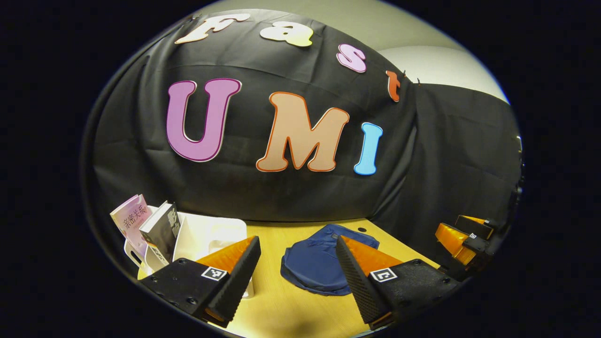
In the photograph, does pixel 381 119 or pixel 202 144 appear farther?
pixel 381 119

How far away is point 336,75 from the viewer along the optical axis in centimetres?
45.0

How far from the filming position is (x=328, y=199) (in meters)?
0.68

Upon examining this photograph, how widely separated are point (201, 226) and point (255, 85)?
1.689 feet

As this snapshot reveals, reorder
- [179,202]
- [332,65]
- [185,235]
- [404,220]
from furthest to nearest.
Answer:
[404,220]
[179,202]
[332,65]
[185,235]

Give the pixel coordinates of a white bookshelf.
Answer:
(206, 237)

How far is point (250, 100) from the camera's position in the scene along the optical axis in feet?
1.32

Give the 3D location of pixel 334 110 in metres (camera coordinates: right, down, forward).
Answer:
(0.123, -0.254, 0.492)

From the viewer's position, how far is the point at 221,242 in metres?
0.29

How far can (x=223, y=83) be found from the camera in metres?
0.30

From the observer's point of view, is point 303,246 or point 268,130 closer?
point 268,130

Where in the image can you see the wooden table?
(281, 310)

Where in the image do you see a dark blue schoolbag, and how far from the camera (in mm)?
[317,262], 459 mm

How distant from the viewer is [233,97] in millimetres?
383

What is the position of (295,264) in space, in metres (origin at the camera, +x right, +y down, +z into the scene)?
(-0.017, 0.365, 0.434)

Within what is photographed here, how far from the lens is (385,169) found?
72.0cm

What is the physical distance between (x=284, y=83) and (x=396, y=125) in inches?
24.16

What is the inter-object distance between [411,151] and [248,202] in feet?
3.18

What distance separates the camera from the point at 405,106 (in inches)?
24.67

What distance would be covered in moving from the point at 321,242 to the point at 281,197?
11.21 inches
